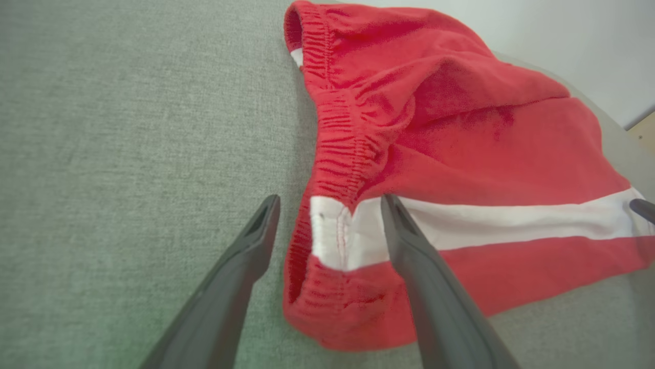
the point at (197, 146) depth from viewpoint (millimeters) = 121
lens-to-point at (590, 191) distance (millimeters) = 173
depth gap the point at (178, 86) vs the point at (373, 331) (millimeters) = 32
